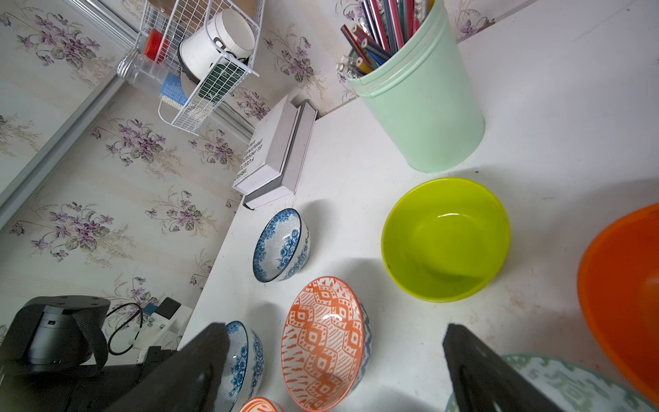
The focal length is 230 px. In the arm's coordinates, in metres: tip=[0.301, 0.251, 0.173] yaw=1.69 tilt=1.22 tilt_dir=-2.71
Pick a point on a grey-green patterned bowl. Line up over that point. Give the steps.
Grey-green patterned bowl: pixel (575, 387)
Where the gripper would land: (459, 366)
Gap right in the picture ≈ 0.069 m
Gap up in the picture ≈ -0.014 m
Picture right, in the arm's axes = (cos(yaw), sin(yaw)) = (cos(1.69), sin(1.69)) = (-0.119, 0.993)
Picture up, in the arm's axes = (-sin(yaw), cos(yaw)) = (-0.993, -0.119)
Move = gap right × picture right + gap up × picture up = 0.069 × (-0.119, 0.993) + (-0.014) × (-0.993, -0.119) = (0.006, 0.070) m
Goal = tip + move = (0.301, 0.251) + (0.006, 0.070) = (0.307, 0.321) m
Distance to move = √(0.006² + 0.070²) = 0.070 m
Lined up before moving (within 0.02 m)? 0.070 ≥ 0.02, so no
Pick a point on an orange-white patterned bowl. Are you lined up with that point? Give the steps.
Orange-white patterned bowl: pixel (326, 339)
Where the gripper would land: (459, 366)
Gap right in the picture ≈ -0.141 m
Gap up in the picture ≈ 0.031 m
Picture right, in the arm's axes = (cos(yaw), sin(yaw)) = (cos(1.69), sin(1.69)) = (-0.119, 0.993)
Picture up, in the arm's axes = (-sin(yaw), cos(yaw)) = (-0.993, -0.119)
Move = gap right × picture right + gap up × picture up = -0.141 × (-0.119, 0.993) + 0.031 × (-0.993, -0.119) = (-0.014, -0.144) m
Goal = tip + move = (0.301, 0.251) + (-0.014, -0.144) = (0.287, 0.107) m
Distance to move = √((-0.014)² + (-0.144)²) = 0.145 m
Lined up (within 0.02 m)? 0.145 ≥ 0.02, so no
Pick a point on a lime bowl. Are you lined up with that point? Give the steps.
Lime bowl: pixel (447, 228)
Where the gripper would land: (459, 366)
Gap right in the picture ≈ 0.027 m, after correcting for the viewing angle (in raw pixels, the point is left of the landing spot)
Gap up in the picture ≈ 0.114 m
Picture right, in the arm's axes = (cos(yaw), sin(yaw)) = (cos(1.69), sin(1.69)) = (-0.119, 0.993)
Picture up, in the arm's axes = (-sin(yaw), cos(yaw)) = (-0.993, -0.119)
Move = gap right × picture right + gap up × picture up = 0.027 × (-0.119, 0.993) + 0.114 × (-0.993, -0.119) = (-0.116, 0.013) m
Goal = tip + move = (0.301, 0.251) + (-0.116, 0.013) = (0.185, 0.264) m
Distance to move = √((-0.116)² + 0.013²) = 0.117 m
Lined up (within 0.02 m)? 0.117 ≥ 0.02, so no
